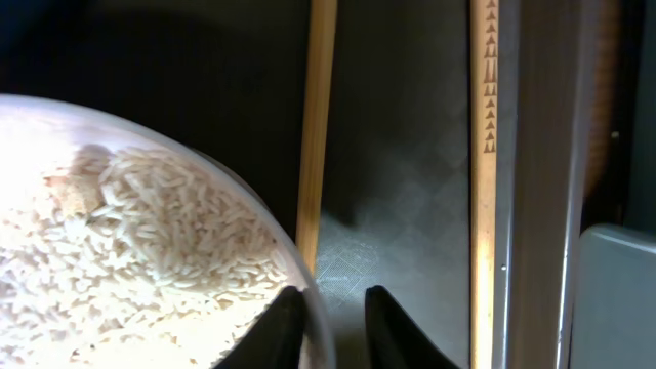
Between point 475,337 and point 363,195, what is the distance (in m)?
0.072

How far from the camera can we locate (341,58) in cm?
9.9

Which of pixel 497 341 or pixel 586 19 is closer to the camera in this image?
pixel 586 19

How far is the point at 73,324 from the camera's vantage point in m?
0.108

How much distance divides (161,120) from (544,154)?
4.83 inches

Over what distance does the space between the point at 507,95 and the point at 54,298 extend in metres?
0.159

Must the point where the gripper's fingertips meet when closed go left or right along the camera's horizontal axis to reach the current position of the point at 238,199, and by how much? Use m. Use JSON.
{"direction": "left", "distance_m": 0.027}

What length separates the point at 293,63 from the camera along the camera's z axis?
0.325 feet

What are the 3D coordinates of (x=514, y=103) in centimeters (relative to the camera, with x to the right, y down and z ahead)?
(5.9, -2.6, 10.6)

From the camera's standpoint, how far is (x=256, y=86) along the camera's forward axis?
10.0 centimetres

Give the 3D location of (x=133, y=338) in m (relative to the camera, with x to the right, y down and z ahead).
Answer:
(-0.066, 0.052, 0.111)

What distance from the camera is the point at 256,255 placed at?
106 millimetres

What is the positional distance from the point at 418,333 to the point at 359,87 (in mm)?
70

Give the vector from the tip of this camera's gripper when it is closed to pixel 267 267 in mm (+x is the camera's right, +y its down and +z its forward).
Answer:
(-19, -7, 11)

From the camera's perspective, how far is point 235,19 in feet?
0.312

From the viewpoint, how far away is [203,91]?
0.324ft

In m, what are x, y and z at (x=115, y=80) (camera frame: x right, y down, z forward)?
(-0.063, -0.030, 0.096)

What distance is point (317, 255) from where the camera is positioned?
0.372ft

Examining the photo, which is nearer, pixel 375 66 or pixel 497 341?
pixel 375 66

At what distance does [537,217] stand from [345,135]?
0.239 ft

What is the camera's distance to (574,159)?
0.109 meters

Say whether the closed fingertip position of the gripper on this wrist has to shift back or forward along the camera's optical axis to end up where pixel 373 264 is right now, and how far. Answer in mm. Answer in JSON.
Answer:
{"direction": "forward", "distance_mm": 21}

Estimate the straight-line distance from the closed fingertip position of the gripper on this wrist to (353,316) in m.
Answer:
0.030

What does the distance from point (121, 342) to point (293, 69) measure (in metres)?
0.106
